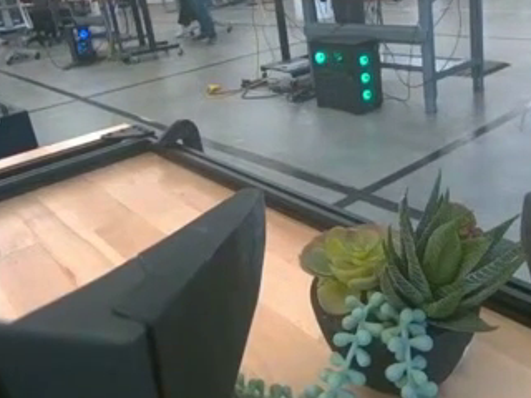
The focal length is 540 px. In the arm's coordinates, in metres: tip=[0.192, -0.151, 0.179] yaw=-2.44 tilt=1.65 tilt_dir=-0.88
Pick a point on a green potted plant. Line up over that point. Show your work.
Green potted plant: at (407, 279)
Where the gripper would land: below the image
Error right in the image ≈ 0.012 m
Error up in the image ≈ 0.156 m
Image right, in the arm's axes = (cos(yaw), sin(yaw)) = (cos(-2.44), sin(-2.44)) = (-0.764, -0.645)
Image up, in the arm's axes = (-sin(yaw), cos(yaw)) = (0.645, -0.764)
Move = error right · image right + error up · image up = 0.012 · (-0.764, -0.645) + 0.156 · (0.645, -0.764) = (0.091, -0.127) m
New position = tip + move = (0.192, -0.151) + (0.091, -0.127) = (0.283, -0.278) m
Length of the move = √(0.091² + (-0.127)²) = 0.156 m
Lined up already (within 0.02 m)? 0.156 ≥ 0.02, so no
